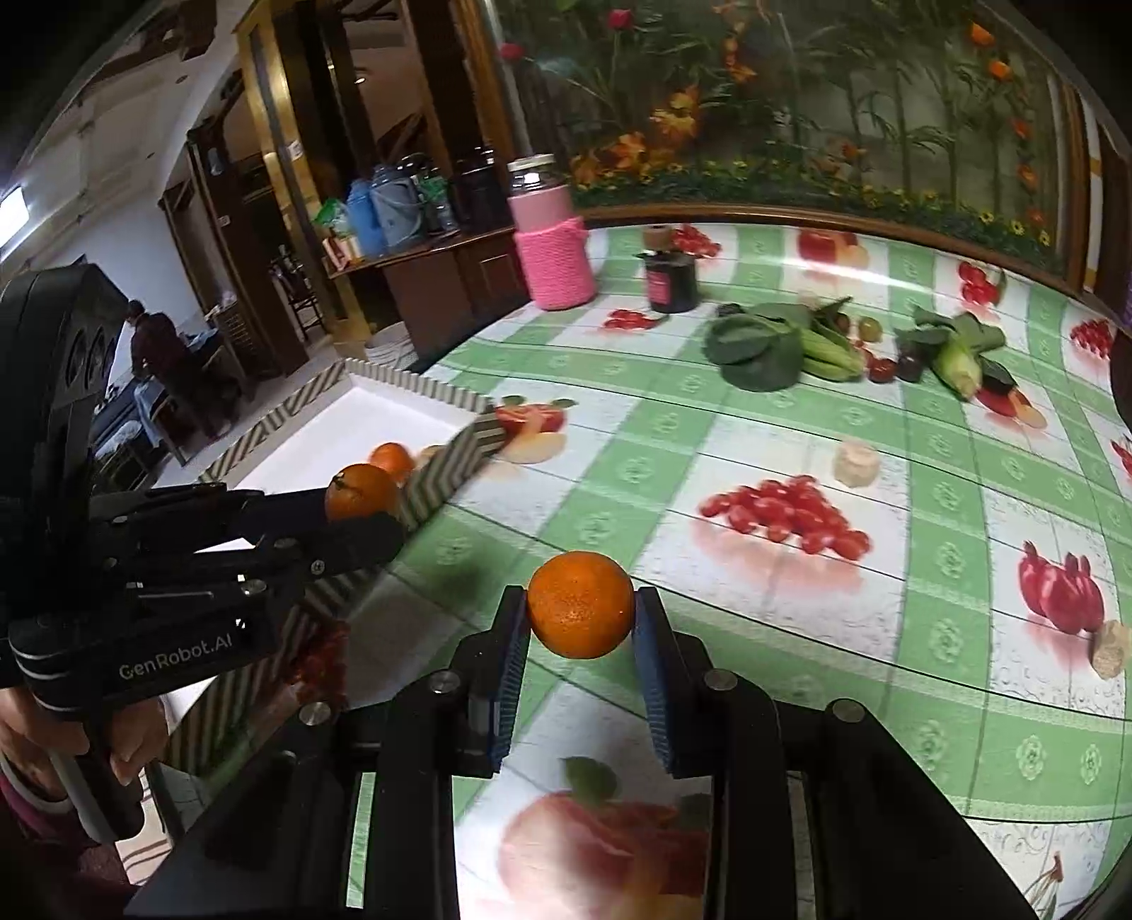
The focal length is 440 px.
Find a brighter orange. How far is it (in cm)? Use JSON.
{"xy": [581, 604], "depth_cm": 10.9}
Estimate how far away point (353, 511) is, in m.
0.145
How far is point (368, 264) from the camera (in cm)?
148.0
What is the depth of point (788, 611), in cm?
17.7
